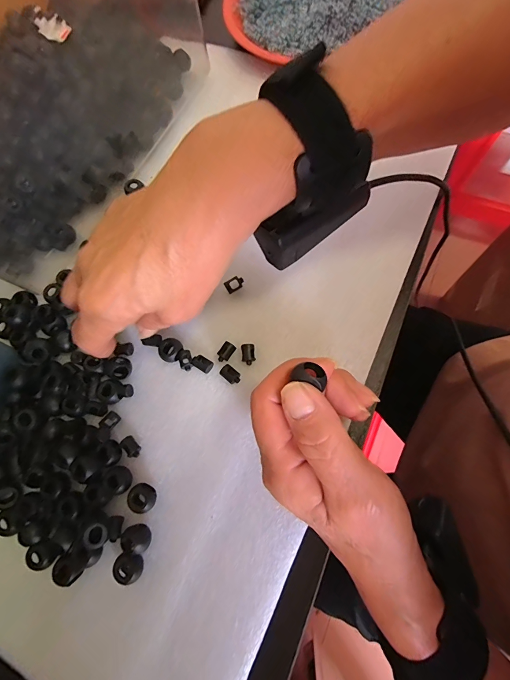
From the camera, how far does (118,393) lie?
24.2 centimetres

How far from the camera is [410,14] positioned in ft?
0.423

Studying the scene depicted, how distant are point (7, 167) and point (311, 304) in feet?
0.899

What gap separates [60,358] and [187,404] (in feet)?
0.364

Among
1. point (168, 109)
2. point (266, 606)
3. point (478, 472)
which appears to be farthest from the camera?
point (168, 109)

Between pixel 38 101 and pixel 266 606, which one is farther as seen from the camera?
pixel 38 101

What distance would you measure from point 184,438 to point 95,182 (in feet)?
0.762

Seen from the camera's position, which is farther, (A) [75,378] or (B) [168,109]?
(B) [168,109]

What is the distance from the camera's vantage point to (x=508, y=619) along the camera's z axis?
0.826 feet

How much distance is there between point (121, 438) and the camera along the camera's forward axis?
236 millimetres

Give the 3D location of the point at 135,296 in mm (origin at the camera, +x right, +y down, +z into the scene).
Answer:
(-60, -22, 171)

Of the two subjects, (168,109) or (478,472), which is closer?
(478,472)

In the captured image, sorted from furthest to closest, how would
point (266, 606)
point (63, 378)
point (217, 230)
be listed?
point (63, 378)
point (266, 606)
point (217, 230)

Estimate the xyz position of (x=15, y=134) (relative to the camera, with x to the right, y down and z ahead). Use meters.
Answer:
(-0.198, -0.170, 0.281)

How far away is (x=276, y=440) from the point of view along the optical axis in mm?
163

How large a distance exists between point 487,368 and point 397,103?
0.321m

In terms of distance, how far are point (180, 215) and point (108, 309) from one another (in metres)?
0.061

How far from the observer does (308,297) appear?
256 mm

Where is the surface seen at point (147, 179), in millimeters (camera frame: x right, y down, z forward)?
(-96, -144, 305)

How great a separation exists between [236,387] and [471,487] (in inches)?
8.03

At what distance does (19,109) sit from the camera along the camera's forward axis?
281 millimetres

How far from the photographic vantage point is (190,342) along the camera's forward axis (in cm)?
25.1

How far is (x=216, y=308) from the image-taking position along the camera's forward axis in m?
0.260
